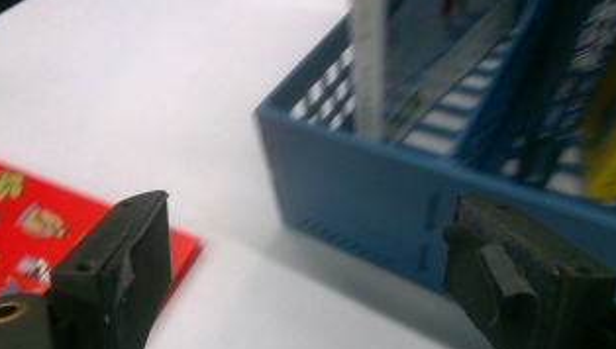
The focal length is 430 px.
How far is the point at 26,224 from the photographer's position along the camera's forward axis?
26.2cm

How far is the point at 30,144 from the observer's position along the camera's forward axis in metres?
0.335

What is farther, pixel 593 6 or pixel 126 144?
pixel 126 144

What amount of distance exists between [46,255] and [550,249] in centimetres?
26.5

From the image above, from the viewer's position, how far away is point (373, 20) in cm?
20.4

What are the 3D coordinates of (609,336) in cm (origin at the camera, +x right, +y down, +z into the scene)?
(4.5, 2.5, 6.8)

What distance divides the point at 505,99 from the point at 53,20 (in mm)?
493

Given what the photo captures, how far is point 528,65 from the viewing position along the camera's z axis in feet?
0.868

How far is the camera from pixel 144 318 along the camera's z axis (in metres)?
0.079

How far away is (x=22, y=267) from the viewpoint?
24.0cm

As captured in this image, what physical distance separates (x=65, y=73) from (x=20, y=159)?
11.7 cm

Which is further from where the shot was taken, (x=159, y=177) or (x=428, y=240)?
(x=159, y=177)

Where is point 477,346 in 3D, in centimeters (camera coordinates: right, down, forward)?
(7.7, 7.9, 20.1)

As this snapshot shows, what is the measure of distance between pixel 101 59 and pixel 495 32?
1.156 ft

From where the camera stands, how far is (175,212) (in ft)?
0.889

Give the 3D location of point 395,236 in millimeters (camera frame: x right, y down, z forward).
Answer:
(40, 29, 200)

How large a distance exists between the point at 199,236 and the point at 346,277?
93mm

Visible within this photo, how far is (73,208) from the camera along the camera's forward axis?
0.877 ft

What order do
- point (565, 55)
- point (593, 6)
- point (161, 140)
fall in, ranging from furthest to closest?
1. point (161, 140)
2. point (565, 55)
3. point (593, 6)

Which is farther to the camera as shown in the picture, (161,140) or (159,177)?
(161,140)

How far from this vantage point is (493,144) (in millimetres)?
265

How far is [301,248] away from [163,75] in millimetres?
225

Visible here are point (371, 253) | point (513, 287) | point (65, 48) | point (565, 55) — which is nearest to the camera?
point (513, 287)
